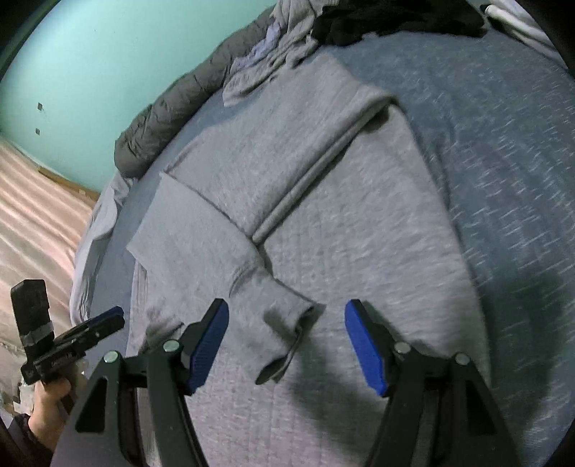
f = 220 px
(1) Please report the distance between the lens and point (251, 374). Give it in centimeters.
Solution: It's about 13.8 cm away.
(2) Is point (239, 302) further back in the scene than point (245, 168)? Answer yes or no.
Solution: No.
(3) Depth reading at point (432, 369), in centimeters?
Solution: 6.1 cm or so.
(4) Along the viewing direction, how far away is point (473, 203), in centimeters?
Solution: Its depth is about 9.9 cm.
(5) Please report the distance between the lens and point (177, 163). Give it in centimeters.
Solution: 43.6 cm or so.
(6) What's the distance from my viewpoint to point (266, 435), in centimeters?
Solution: Its depth is about 11.5 cm.
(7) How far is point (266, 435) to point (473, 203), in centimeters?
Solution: It's about 20.8 cm.
